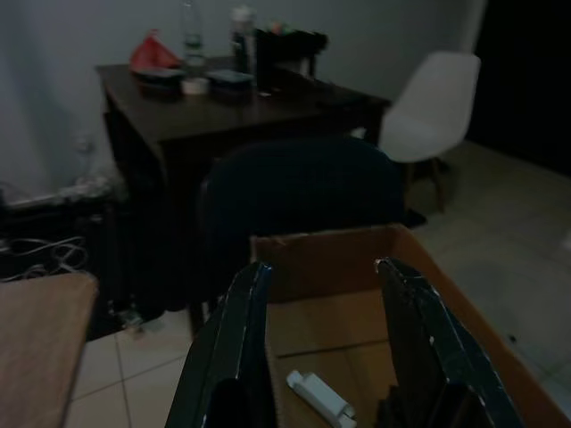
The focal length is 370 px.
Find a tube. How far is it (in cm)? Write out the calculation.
Position in the image: (319, 398)
Endpoints: (314, 409), (332, 389)
Apparent size = sqrt((332 - 314)^2 + (409 - 389)^2) = 27 px
True size: about 4.0 cm
Depth = focal length * true size / apparent size = 370 * 4.0 / 27 = 54.8 cm
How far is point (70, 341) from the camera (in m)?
0.32
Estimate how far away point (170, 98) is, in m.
1.04
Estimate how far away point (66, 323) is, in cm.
33.6
